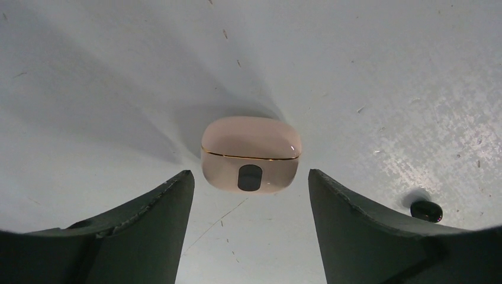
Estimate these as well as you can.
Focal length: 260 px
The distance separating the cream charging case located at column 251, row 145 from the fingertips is 1.1 inches.
